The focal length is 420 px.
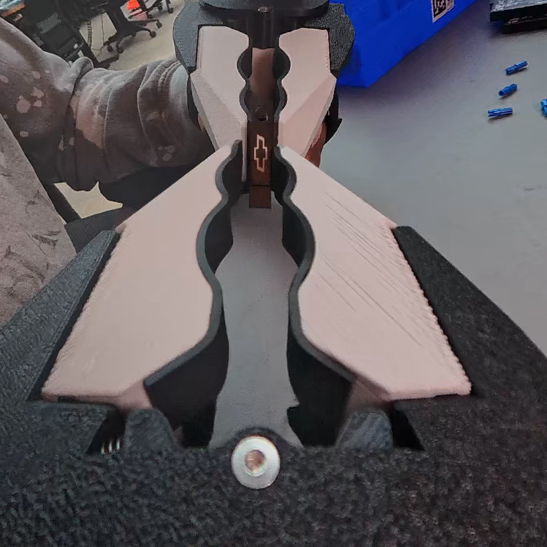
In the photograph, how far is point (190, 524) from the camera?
2.08 inches

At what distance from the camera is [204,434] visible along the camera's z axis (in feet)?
0.733

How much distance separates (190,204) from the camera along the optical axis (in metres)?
0.101

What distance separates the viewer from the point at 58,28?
119.61 inches

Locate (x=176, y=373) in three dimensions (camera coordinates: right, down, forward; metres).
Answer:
(-0.015, 0.014, 0.071)

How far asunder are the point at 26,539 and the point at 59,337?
0.099 feet

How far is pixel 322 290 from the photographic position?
0.273 feet

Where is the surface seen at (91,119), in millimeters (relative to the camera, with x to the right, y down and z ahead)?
(-165, -142, 357)

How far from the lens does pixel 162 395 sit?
0.070 meters

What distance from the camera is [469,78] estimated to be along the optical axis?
346 mm

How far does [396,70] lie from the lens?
0.400 m

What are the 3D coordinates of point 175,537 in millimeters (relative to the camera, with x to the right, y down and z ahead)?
(-11, 27, 52)

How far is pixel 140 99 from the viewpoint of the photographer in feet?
1.092
